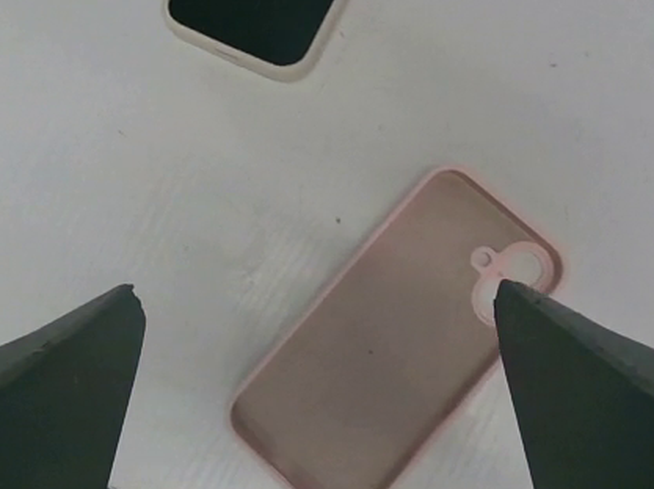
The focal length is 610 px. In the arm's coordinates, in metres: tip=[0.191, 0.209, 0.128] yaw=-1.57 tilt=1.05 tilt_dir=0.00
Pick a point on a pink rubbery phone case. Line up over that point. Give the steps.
Pink rubbery phone case: pixel (394, 344)
Spot straight below the gripper: (325, 311)
Offset right in the image ~ 0.029 m
Offset up in the image ~ -0.014 m
Image right, in the arm's axes = (cos(yaw), sin(yaw)) = (cos(-1.57), sin(-1.57)) = (0.001, -1.000)
Image up, in the arm's axes = (-sin(yaw), cos(yaw)) = (1.000, 0.001)
Move = offset right * image right + offset up * image up = 0.029 * (0.001, -1.000) + (-0.014) * (1.000, 0.001) = (-0.014, -0.029) m
New position = tip + move = (0.191, 0.209) + (-0.014, -0.029) = (0.177, 0.180) m
Distance to move = sqrt((-0.014)**2 + (-0.029)**2) = 0.032 m
Lined up to begin with (within 0.02 m)? 0.032 >= 0.02, so no
